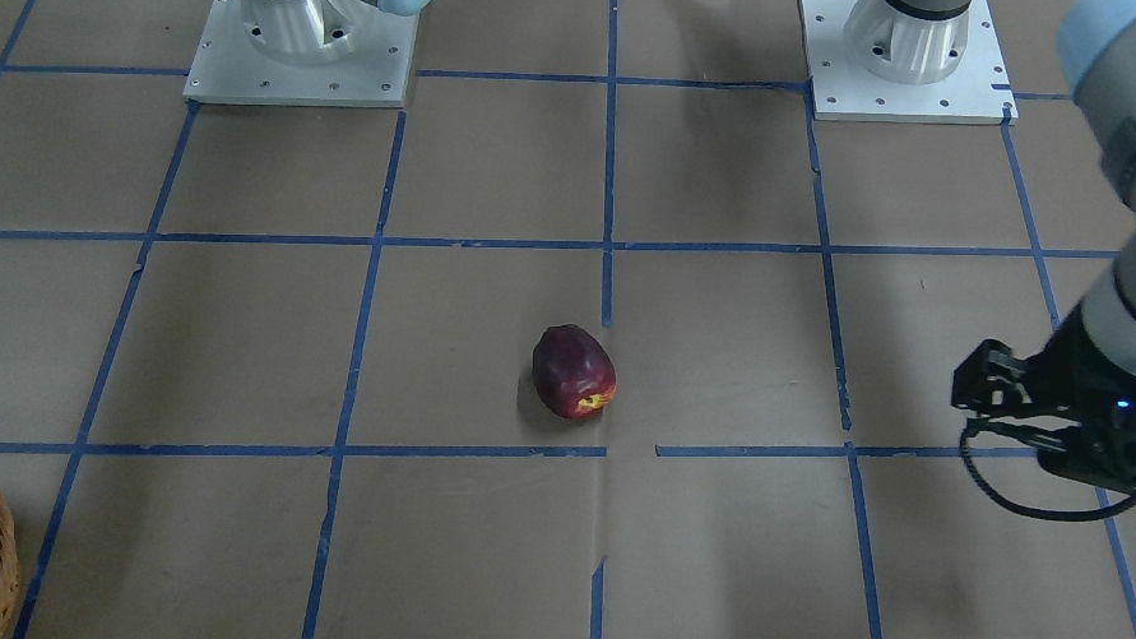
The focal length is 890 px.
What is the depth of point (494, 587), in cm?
78.5
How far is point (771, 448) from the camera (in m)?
0.862
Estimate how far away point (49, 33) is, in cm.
109.0
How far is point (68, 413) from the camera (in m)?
0.842
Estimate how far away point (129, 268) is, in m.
0.927
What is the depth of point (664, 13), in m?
1.154
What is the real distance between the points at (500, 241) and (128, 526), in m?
0.439
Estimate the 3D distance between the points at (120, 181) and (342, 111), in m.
0.249
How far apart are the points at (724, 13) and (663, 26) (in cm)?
8.1
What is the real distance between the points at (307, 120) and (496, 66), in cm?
23.0
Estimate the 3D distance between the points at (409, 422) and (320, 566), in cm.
15.1
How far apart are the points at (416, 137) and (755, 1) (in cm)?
47.2
